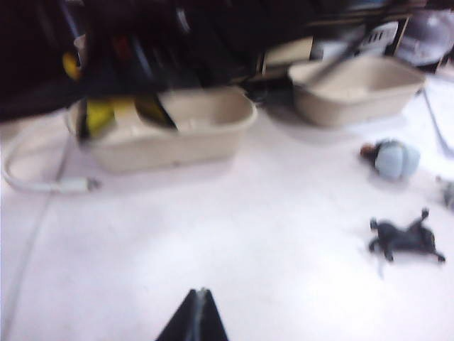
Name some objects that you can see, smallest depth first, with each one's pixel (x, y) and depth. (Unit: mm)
black animal figurine: [416, 237]; 258 mm
white cable: [74, 185]; 292 mm
light blue toy figure: [394, 160]; 315 mm
beige plastic bin: [211, 123]; 389 mm
beige plastic bin: [363, 88]; 494 mm

